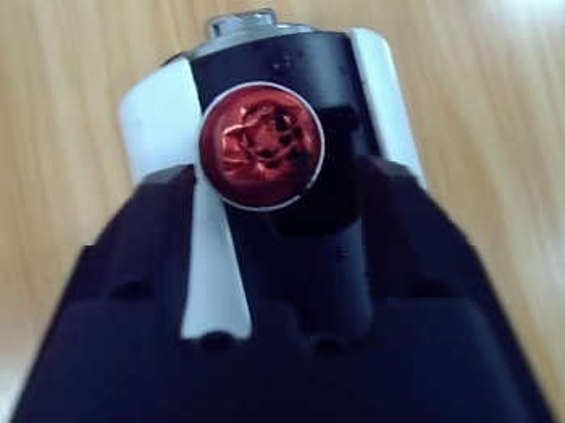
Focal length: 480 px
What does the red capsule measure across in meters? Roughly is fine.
I'd put it at 0.03 m.
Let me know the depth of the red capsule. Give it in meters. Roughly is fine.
Estimated at 0.12 m.
